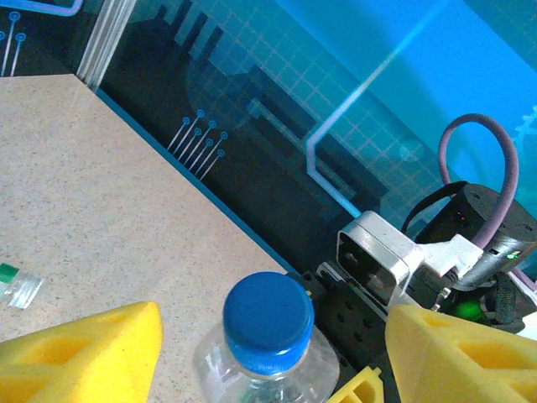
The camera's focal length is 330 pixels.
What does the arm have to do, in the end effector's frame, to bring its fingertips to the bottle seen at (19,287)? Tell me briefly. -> Move 292 mm left, 185 mm down and 213 mm forward.
